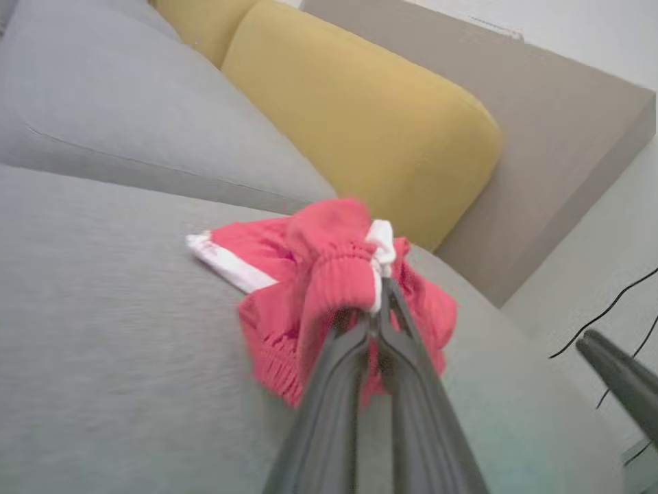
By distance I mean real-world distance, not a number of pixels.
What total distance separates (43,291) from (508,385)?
0.417 meters

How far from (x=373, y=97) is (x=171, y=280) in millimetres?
645

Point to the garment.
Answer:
(317,275)

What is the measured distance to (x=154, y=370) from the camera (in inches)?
7.03

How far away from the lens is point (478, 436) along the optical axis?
25.2 centimetres

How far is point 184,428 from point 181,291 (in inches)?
3.91

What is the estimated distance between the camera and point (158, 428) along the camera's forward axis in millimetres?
156

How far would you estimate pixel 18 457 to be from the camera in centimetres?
12.6

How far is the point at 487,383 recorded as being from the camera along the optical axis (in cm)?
33.4

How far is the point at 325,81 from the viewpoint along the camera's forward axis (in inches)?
33.76

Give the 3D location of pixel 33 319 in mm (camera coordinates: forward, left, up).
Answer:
(176, 145, -36)

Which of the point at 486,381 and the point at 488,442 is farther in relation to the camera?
the point at 486,381

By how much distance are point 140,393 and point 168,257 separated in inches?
4.71

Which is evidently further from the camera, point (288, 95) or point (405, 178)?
point (288, 95)

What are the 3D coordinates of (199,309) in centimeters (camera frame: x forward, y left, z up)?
(22.9, 8.4, -4.1)

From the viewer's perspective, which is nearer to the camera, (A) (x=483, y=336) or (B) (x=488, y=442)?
(B) (x=488, y=442)

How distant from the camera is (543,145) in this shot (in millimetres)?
692

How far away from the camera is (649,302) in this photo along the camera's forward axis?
27.48 inches
